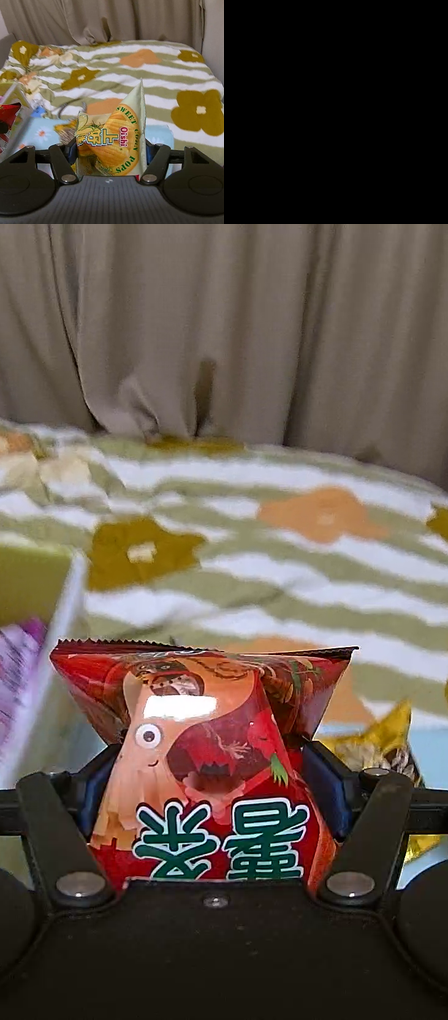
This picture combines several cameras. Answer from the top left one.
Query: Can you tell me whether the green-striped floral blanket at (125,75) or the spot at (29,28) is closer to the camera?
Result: the green-striped floral blanket at (125,75)
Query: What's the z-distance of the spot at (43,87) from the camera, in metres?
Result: 0.813 m
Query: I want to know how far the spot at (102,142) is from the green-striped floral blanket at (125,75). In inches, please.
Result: 27.5 in
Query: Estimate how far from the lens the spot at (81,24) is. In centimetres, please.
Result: 110.9 cm
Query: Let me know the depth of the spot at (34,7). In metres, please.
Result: 0.996 m
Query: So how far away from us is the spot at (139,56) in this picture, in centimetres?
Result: 86.7 cm
